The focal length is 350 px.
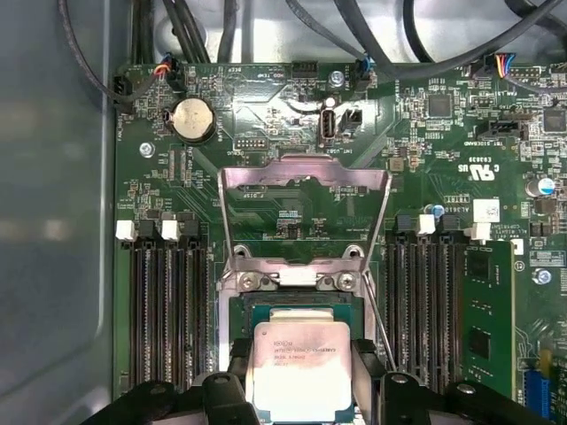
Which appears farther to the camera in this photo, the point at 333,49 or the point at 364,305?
the point at 333,49

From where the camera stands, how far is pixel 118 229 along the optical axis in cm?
15.5

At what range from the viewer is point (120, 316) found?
17.0 centimetres

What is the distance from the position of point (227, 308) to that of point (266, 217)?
0.157 ft

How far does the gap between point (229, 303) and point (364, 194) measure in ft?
0.278

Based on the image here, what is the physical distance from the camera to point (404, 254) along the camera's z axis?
0.170 metres

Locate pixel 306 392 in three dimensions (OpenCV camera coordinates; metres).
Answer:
(0.011, 0.077, 0.153)

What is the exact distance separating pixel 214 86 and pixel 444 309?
0.157 metres

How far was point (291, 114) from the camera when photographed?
0.575 feet

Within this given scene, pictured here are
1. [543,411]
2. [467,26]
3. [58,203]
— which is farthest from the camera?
[467,26]

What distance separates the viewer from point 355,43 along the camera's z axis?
19.0 centimetres

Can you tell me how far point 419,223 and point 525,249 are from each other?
0.209ft

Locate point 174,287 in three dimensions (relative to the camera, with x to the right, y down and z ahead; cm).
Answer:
(-5.2, 3.4, 17.0)

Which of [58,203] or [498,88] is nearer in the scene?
[58,203]

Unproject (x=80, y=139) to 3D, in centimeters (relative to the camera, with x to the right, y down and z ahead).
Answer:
(-8.7, -3.3, 15.0)

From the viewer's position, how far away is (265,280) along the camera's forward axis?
16.7 cm

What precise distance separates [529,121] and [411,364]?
13.4cm

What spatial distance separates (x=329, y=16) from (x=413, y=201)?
111mm

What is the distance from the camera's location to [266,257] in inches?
6.77

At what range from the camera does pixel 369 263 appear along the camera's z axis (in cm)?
17.1

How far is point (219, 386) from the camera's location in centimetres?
10.4

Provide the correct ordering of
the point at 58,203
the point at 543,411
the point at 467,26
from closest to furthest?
1. the point at 58,203
2. the point at 543,411
3. the point at 467,26

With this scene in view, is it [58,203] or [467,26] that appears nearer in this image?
[58,203]
